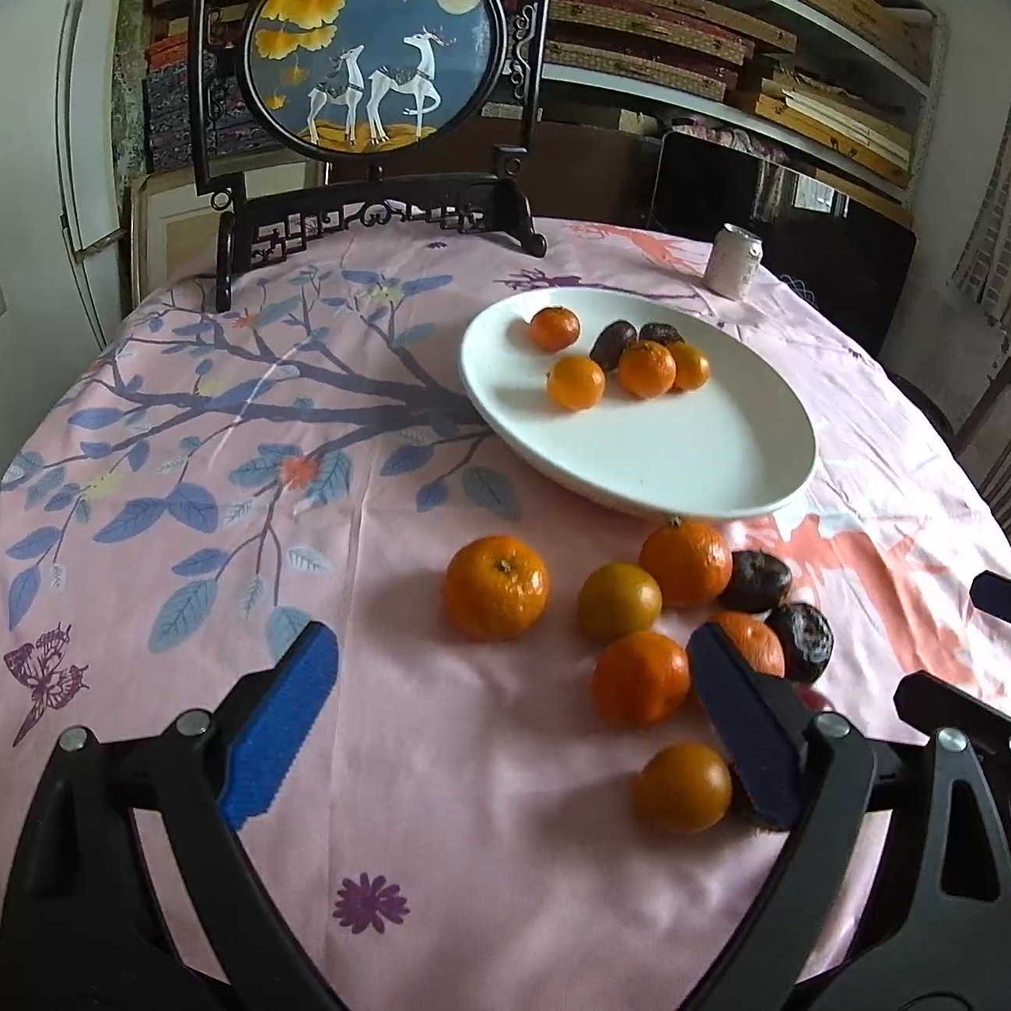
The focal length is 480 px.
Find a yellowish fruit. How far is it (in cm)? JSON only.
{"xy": [620, 603], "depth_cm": 18.8}
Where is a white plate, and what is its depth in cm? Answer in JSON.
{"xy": [666, 460], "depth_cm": 28.9}
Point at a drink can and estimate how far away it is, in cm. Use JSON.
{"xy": [736, 260], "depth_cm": 49.5}
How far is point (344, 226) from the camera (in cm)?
46.7
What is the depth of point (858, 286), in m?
1.130
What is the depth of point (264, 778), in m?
0.068
